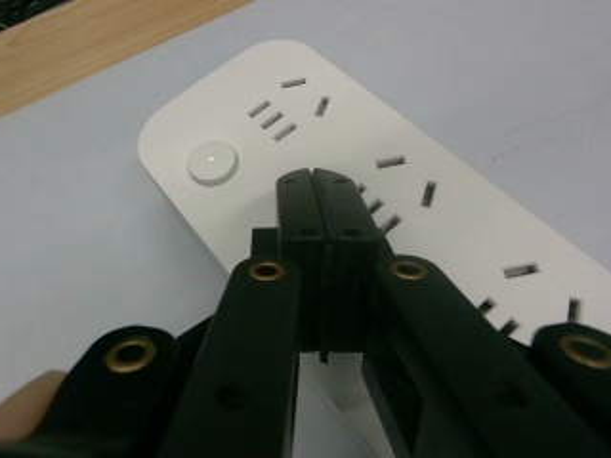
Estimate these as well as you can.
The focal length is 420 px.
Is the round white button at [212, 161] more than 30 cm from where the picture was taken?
No.
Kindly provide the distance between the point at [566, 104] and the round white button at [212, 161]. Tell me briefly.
Close to 13.5 cm.
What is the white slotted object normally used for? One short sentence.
It is used to plug in several electrical devices at once.
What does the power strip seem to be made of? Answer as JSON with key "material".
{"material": "plastic"}
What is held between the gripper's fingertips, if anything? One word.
Nothing
